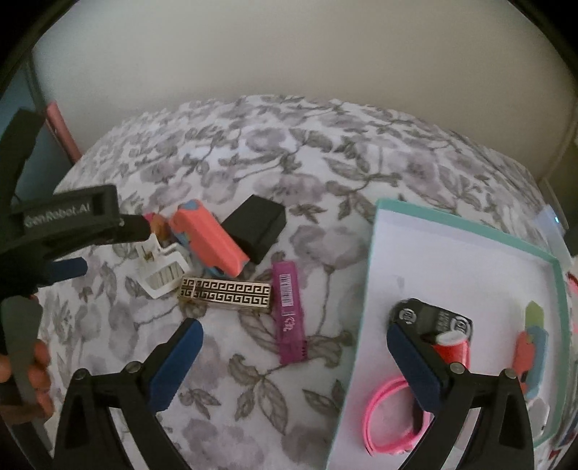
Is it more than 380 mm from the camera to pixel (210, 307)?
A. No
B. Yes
A. No
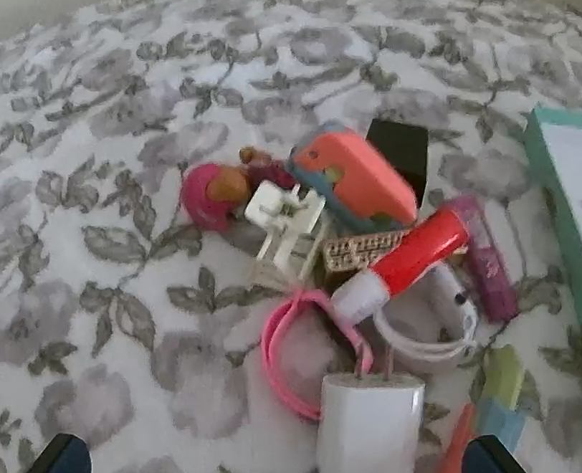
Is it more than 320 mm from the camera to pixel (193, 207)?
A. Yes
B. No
B. No
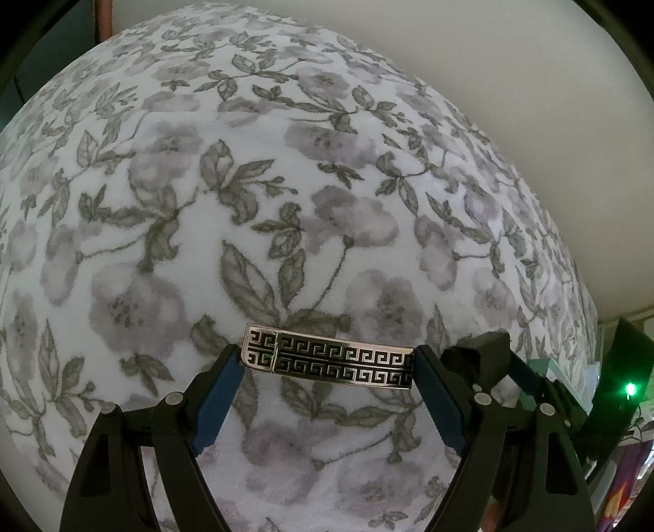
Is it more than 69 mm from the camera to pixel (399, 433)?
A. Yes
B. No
A. Yes
